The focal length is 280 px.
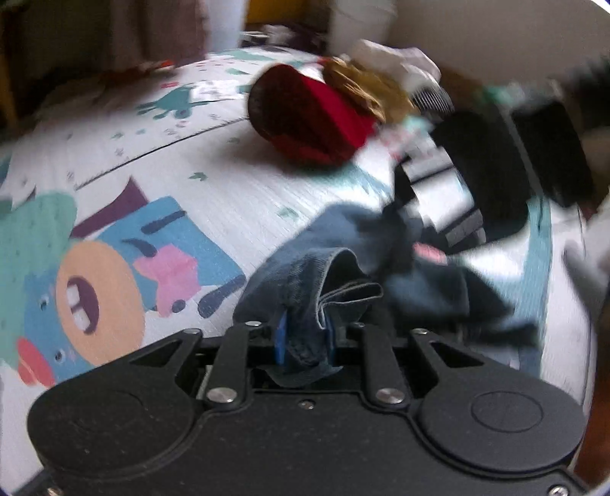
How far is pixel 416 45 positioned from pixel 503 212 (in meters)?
1.606

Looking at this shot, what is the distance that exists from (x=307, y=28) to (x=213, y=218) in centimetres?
165.5

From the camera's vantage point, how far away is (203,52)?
0.474 m

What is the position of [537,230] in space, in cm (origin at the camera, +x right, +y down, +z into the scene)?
(52.0, -3.9, 47.8)

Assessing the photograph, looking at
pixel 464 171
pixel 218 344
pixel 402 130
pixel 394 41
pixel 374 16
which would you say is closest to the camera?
pixel 218 344

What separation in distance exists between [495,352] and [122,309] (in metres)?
0.389

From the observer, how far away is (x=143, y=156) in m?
0.388

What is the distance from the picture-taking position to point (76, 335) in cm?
19.7

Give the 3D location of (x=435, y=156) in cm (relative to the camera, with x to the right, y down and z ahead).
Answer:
(10.1, -7.1, 19.6)

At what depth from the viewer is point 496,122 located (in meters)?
0.157

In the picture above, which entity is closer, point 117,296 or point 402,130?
point 117,296

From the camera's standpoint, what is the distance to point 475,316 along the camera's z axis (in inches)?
9.83

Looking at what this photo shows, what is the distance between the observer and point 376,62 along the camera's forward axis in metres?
0.485

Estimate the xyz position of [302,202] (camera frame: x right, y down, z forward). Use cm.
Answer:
(-0.5, -6.1, 37.6)

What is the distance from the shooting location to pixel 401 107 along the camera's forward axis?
21.68 inches

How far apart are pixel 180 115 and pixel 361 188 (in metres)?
0.393

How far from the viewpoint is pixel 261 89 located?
1.220ft

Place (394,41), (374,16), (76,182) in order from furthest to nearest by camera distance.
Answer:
(394,41) > (374,16) > (76,182)

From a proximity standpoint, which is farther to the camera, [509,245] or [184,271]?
[509,245]

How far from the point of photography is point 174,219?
1.031 feet

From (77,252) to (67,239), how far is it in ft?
0.110

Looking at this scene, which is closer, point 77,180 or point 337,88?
point 77,180

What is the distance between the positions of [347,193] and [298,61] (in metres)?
0.902
